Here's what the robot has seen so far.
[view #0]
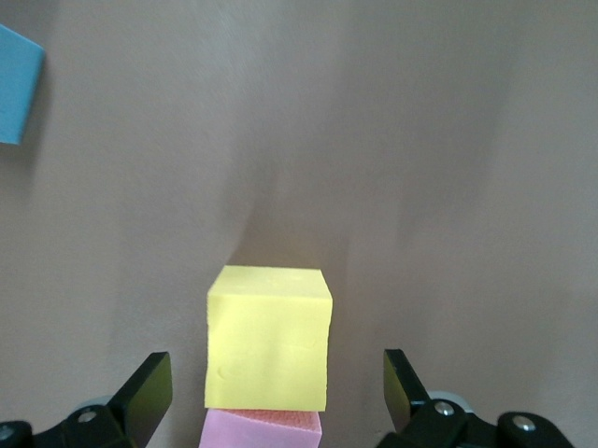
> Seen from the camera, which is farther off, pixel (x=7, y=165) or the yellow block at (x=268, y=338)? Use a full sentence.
Depth comparison of pixel (x=7, y=165) and the yellow block at (x=268, y=338): the farther is pixel (x=7, y=165).
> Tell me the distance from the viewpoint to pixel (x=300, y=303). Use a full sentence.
Pixel (x=300, y=303) has a depth from the camera of 176 millimeters.
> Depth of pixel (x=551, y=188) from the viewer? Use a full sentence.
The camera is separated from pixel (x=551, y=188) by 239 millimeters.
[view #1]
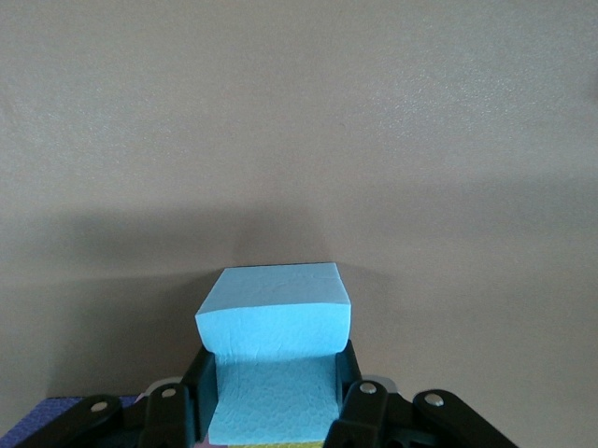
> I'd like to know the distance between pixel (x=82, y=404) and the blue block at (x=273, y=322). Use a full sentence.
Going straight from pixel (x=82, y=404) to the blue block at (x=273, y=322) covers 64 millimeters.
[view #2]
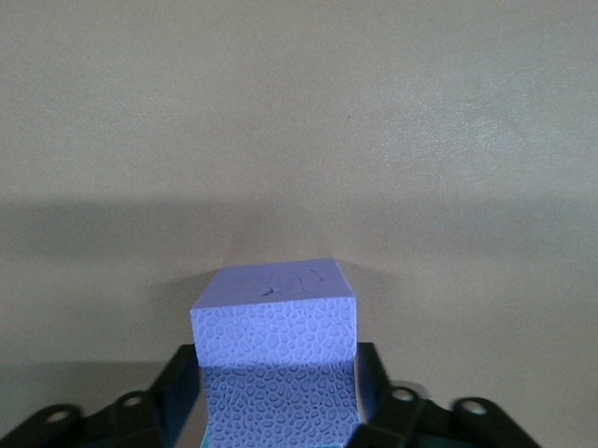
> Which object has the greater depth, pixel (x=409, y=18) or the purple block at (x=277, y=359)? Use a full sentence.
Of pixel (x=409, y=18) and the purple block at (x=277, y=359), the camera is farther from pixel (x=409, y=18).
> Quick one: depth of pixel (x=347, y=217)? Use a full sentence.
Along the camera's viewing axis, pixel (x=347, y=217) is 187 millimeters out.
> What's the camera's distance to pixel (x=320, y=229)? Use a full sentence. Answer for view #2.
The z-distance from the camera to pixel (x=320, y=229) is 187 millimeters.
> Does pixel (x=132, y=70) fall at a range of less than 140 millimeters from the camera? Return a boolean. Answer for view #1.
false
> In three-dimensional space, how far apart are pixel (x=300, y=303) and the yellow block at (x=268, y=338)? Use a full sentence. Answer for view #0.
Measured point to point, pixel (x=300, y=303) and the yellow block at (x=268, y=338) are 23 millimeters apart.
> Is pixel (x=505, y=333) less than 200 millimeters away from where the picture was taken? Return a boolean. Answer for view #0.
false
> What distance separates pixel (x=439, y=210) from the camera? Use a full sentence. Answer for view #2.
Pixel (x=439, y=210) sits 188 millimeters from the camera.
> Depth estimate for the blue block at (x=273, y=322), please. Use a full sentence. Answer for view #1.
The camera sees the blue block at (x=273, y=322) at a depth of 135 millimeters.
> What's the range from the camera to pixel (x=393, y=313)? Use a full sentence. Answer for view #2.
In camera coordinates, pixel (x=393, y=313) has a depth of 195 millimeters.
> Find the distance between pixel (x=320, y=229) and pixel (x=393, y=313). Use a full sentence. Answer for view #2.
A string stretched from pixel (x=320, y=229) to pixel (x=393, y=313) would measure 61 millimeters.
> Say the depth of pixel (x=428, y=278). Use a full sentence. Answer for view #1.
The camera is separated from pixel (x=428, y=278) by 201 millimeters.
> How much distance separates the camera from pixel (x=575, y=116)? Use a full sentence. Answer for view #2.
Pixel (x=575, y=116) appears at a camera distance of 183 millimeters.
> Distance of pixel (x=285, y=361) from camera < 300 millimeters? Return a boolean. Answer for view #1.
true
